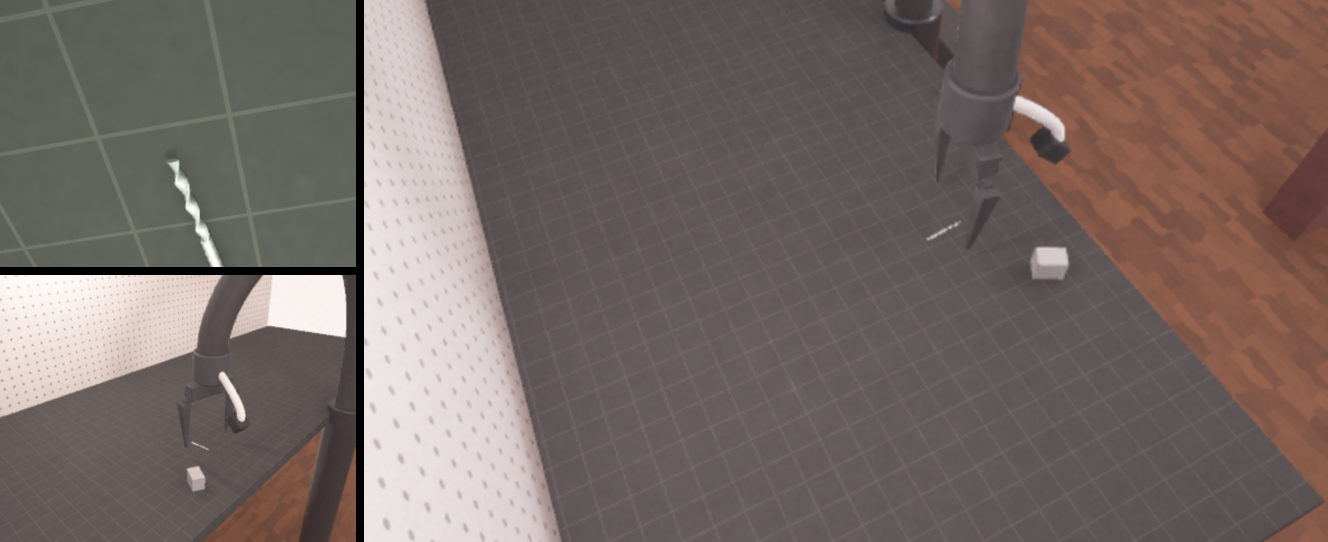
[request] Let me check the distance from point (253, 194) to point (127, 136). I need it in cm.
[reply] About 3.5 cm
[request] Find the distance between point (127, 136) and the camera. I need it in cm.
[reply] About 12.7 cm
[request] Let me check the distance from point (253, 127) to point (347, 226). I need it in cm.
[reply] About 4.1 cm
[request] dist point (214, 134) to point (55, 185) (cm)?
[reply] About 4.2 cm
[request] For this image, is point (214, 134) less than 30 cm away from the camera? (yes/no)
[reply] Yes
[request] How far from the camera would you say point (253, 194) is (cm)?
[reply] About 13.5 cm
